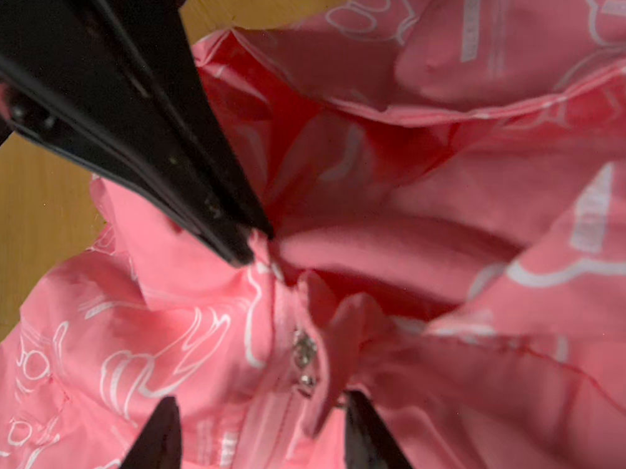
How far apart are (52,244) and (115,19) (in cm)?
34.7

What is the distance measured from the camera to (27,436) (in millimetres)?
266

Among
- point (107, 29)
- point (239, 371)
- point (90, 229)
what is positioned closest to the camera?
point (107, 29)

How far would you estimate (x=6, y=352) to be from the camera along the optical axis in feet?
0.951

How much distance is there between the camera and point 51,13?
0.063m

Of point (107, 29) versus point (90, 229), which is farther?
point (90, 229)

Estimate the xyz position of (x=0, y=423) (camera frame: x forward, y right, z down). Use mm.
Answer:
(281, -220, 124)

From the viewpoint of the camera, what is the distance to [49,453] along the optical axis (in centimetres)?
25.2

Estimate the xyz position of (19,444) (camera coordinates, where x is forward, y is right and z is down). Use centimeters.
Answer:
(26.7, -19.4, 12.9)

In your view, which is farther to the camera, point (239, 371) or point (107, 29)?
point (239, 371)

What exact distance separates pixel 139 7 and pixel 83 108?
0.021 meters

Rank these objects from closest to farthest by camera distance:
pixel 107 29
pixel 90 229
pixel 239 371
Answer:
pixel 107 29
pixel 239 371
pixel 90 229

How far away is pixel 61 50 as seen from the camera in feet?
0.216

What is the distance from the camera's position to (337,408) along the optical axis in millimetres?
143

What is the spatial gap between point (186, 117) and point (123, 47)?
0.74 inches

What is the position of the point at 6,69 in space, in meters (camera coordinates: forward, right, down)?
(0.063, -0.054, -0.027)

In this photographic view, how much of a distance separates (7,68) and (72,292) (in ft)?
0.615

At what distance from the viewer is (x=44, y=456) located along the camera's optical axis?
25.4 centimetres

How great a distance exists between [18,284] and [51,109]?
36.6cm

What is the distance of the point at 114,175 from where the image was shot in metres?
0.098

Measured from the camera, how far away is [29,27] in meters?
0.062

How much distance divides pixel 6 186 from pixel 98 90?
48.6cm
